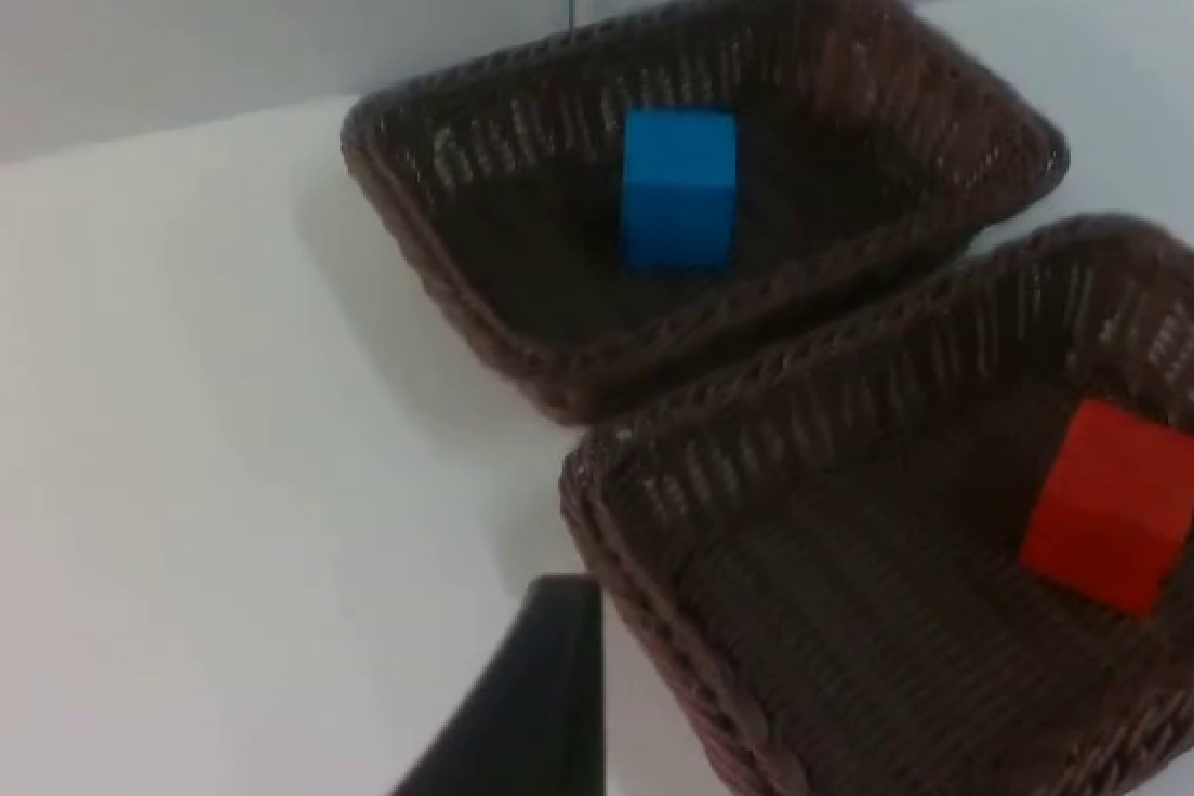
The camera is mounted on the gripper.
Which way should the wrist shift in the image, left or right, to go from hovering above the red cube at pixel <1121, 494> to hovering above the blue cube at pixel <680, 152>?
Left

From the camera's view, the space between the red cube at pixel <1121, 494> and the blue cube at pixel <680, 152> lies on which side of the blue cube at pixel <680, 152>, right or left?
Right

